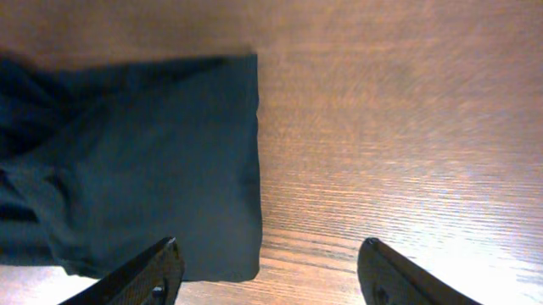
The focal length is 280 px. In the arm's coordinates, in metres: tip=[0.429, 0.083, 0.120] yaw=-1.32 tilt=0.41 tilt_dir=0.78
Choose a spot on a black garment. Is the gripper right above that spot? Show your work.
Black garment: at (129, 155)
Spot straight below the gripper: (304, 182)
Error right in the image ~ -0.144 m
Error up in the image ~ 0.020 m
Image right, in the arm's axes = (cos(yaw), sin(yaw)) = (cos(-1.32), sin(-1.32)) = (0.248, -0.969)
Image up, in the arm's axes = (-sin(yaw), cos(yaw)) = (0.969, 0.248)
Move = error right * image right + error up * image up = -0.144 * (0.248, -0.969) + 0.020 * (0.969, 0.248) = (-0.016, 0.144) m
Target = tip + move = (0.429, 0.083) + (-0.016, 0.144) = (0.413, 0.227) m
Length of the move = sqrt((-0.016)**2 + 0.144**2) = 0.145 m
Lined up (within 0.02 m)? 0.145 >= 0.02, so no
